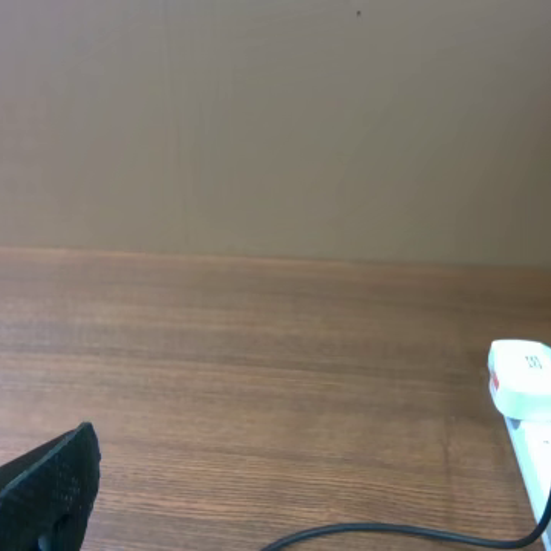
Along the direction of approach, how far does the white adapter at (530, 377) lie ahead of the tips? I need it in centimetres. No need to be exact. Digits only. 21
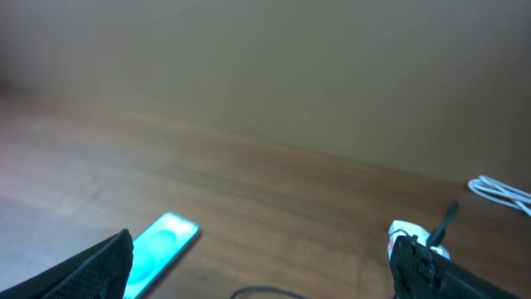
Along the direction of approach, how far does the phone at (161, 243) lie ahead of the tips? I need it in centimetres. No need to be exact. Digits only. 22
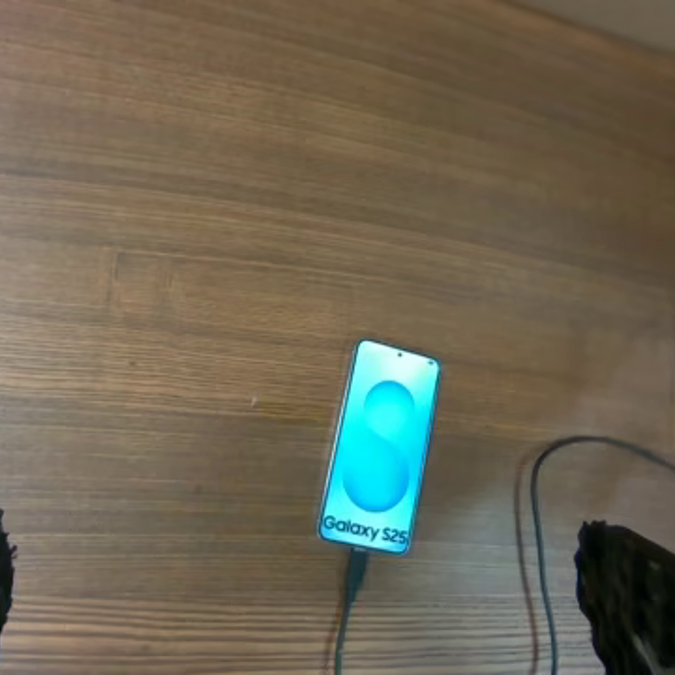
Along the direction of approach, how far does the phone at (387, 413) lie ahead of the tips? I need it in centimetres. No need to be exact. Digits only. 31
